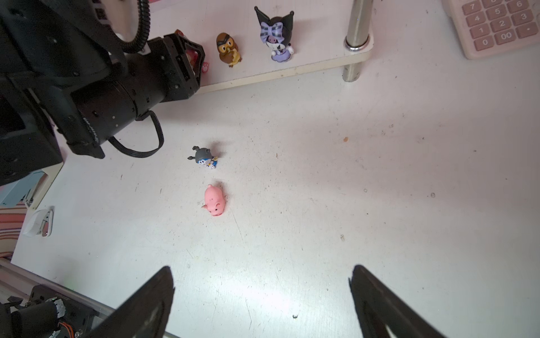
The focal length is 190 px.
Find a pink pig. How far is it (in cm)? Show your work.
Position in the image: (214, 200)
Endpoints: (204, 198), (224, 203)
Apparent size = √((224 − 204)² + (203 − 198)²) = 21 px
Actual size ≈ 3.5 cm
Depth = focal length × actual size ÷ apparent size = 190 × 3.5 ÷ 21 = 31.7 cm
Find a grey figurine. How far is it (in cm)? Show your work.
Position in the image: (203, 157)
Endpoints: (195, 152), (217, 162)
Apparent size = √((217 − 195)² + (162 − 152)²) = 24 px
Actual size ≈ 4.5 cm
Depth = focal length × actual size ÷ apparent size = 190 × 4.5 ÷ 24 = 35.6 cm
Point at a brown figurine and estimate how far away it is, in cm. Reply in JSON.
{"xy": [227, 47], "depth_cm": 28.3}
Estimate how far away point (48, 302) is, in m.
0.380
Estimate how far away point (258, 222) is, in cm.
31.3
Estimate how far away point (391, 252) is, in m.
0.250
